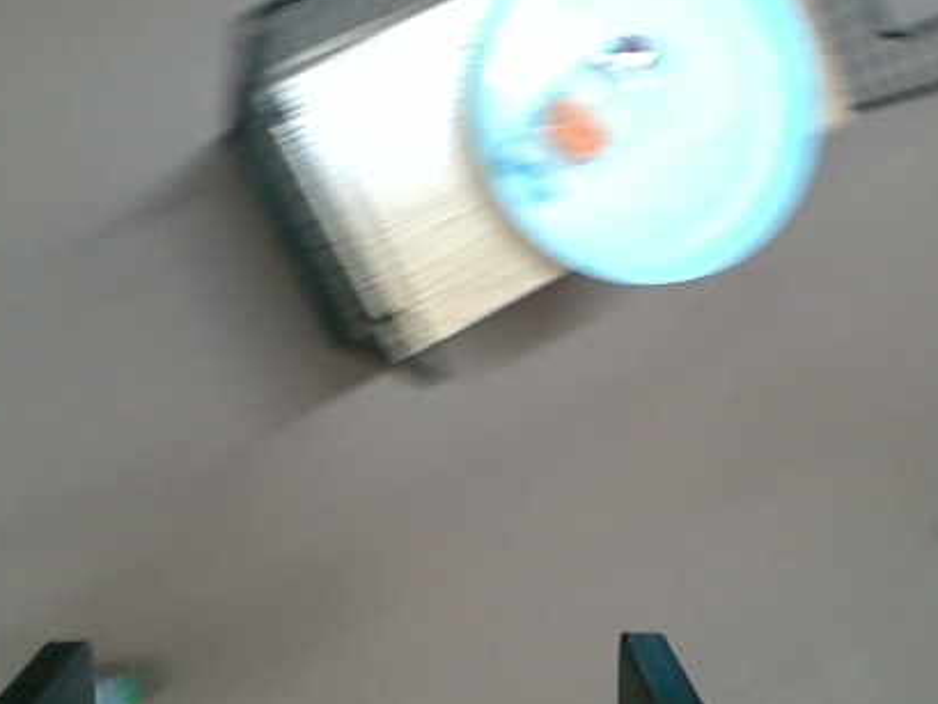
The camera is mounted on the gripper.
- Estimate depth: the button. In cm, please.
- ~43.2 centimetres
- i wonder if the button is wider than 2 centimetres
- yes
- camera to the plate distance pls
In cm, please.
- ~45.2 centimetres
